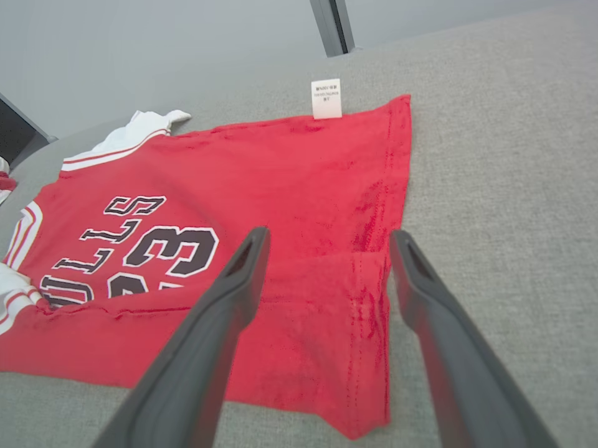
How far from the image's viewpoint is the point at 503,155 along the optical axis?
183 millimetres

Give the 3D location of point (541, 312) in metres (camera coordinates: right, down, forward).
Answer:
(0.113, 0.041, 0.129)

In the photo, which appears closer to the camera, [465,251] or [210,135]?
[465,251]

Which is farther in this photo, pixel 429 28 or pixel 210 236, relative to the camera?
pixel 429 28

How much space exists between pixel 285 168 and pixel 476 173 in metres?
0.14

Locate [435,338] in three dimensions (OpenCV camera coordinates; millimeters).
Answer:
(32, 27, 68)

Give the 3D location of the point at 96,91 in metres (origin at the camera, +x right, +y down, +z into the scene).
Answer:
(-0.550, -0.361, 0.862)

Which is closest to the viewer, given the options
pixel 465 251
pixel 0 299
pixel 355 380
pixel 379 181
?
pixel 355 380

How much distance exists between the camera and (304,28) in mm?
616

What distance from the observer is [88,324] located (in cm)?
22.4

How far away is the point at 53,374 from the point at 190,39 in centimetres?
69.9

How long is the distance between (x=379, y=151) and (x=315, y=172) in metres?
0.05

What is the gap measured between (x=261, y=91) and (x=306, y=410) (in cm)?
34.3

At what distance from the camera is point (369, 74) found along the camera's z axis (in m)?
0.31

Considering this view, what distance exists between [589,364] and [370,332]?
93mm

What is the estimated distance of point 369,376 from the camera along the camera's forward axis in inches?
5.16

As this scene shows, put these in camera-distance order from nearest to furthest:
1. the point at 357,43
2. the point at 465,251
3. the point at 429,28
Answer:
the point at 465,251
the point at 429,28
the point at 357,43

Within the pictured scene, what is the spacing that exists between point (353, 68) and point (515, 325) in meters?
0.30

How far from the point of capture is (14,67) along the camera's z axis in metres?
0.85

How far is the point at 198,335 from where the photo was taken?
6.9 centimetres

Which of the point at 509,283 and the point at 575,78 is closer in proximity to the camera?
the point at 509,283

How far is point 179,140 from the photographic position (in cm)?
32.8

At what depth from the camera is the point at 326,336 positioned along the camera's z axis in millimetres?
147
